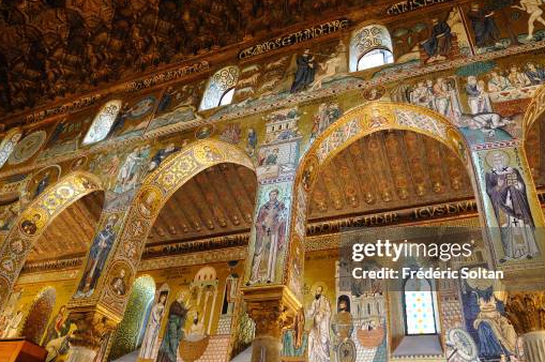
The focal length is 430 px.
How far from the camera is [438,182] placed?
979cm

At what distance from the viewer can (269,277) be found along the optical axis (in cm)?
583

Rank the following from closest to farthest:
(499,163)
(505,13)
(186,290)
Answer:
1. (499,163)
2. (505,13)
3. (186,290)

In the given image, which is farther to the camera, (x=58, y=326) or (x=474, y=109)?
(x=58, y=326)

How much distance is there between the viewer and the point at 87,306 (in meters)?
6.94

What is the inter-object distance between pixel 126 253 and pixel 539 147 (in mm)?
8550

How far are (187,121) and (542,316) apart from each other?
275 inches

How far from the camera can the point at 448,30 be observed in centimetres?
770

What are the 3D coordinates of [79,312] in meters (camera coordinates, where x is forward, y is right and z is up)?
(6.98, -3.13, -2.14)

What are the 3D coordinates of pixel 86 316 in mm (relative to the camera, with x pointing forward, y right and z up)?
(6908, -3000, -2184)

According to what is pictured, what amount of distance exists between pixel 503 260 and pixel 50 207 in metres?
8.88

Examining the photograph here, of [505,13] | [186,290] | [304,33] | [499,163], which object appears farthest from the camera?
[186,290]

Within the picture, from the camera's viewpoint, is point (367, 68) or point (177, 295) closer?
point (367, 68)

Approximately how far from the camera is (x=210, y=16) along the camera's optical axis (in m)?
10.6

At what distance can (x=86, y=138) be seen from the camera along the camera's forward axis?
10.2 m

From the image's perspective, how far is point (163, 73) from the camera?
1075cm

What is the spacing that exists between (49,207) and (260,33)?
20.2 ft

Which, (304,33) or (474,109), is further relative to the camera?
(304,33)

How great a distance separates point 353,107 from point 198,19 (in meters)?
5.56

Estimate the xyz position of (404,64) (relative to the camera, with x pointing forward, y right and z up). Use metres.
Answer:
(7.47, 2.31, 2.04)

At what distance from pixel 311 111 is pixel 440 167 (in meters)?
3.79

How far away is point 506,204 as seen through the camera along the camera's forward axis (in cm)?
515

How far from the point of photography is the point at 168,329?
11.2 metres
